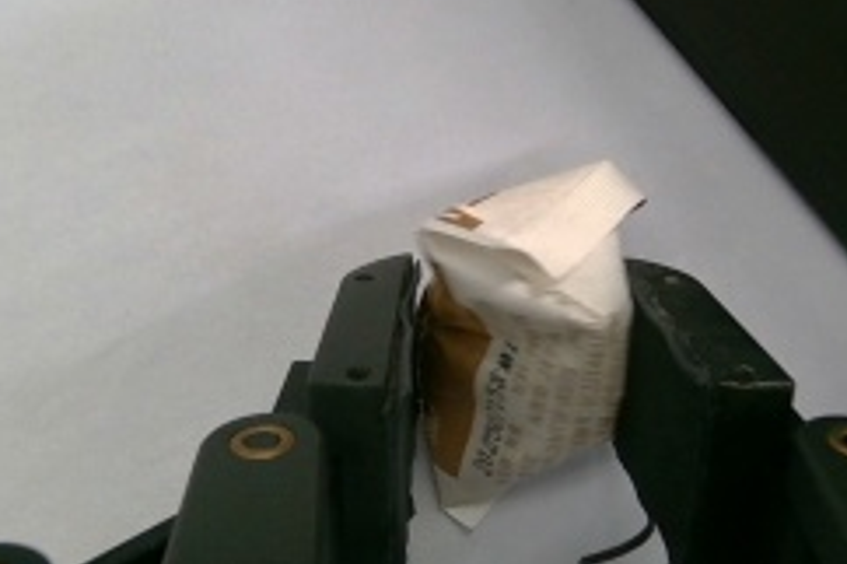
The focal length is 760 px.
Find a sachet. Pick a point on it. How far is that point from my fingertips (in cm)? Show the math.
Where the fingertips would meet: at (513, 331), depth ≈ 11.4 cm
Sachet: at (526, 369), depth ≈ 8.3 cm
Forward = object depth - fingertip depth = 8.3 - 11.4 = -3.1 cm
Right of the fingertips ≈ -0.1 cm
Down from the fingertips ≈ 0.2 cm
Distance = sqrt(forward^2 + right^2 + down^2) = sqrt((-3.1)^2 + (-0.1)^2 + 0.2^2) = 3.1 cm
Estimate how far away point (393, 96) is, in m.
0.126
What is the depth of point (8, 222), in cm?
11.6
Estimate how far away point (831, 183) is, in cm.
11.7
